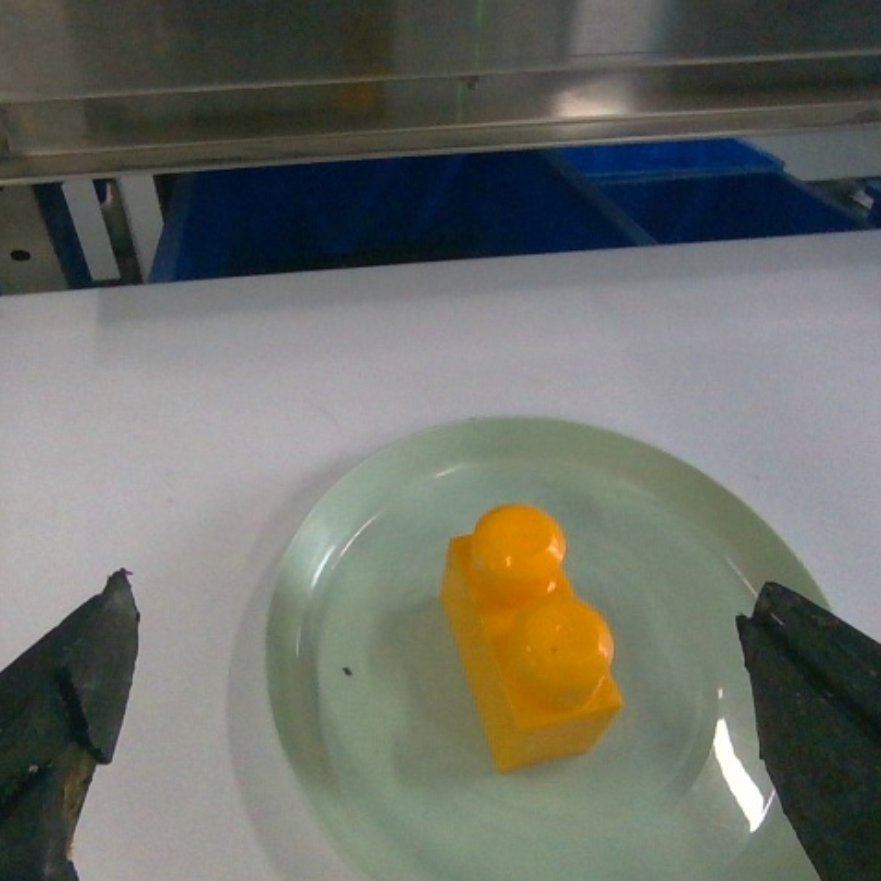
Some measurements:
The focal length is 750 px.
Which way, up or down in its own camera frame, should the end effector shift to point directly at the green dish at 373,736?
down
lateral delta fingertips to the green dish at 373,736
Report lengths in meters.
0.007 left
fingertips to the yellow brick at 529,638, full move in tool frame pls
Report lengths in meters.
0.033 right, then 0.068 down, then 0.066 forward
